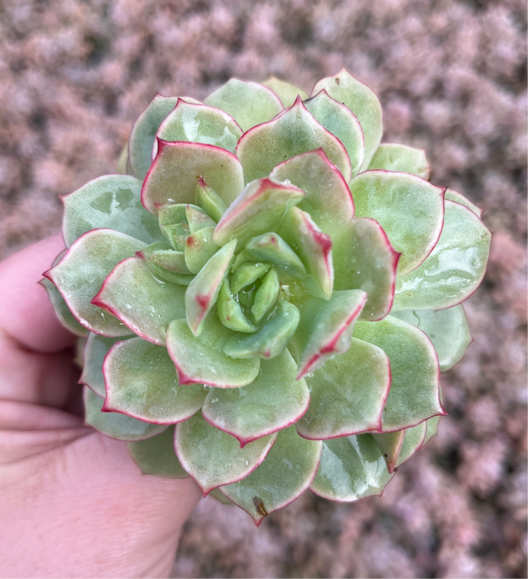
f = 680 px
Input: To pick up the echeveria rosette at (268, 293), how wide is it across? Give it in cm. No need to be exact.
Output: approximately 9 cm
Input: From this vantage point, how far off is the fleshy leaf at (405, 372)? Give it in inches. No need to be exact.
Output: approximately 6 in
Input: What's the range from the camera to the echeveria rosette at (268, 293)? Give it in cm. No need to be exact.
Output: approximately 14 cm
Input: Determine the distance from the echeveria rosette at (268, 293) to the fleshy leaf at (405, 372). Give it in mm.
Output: approximately 37 mm
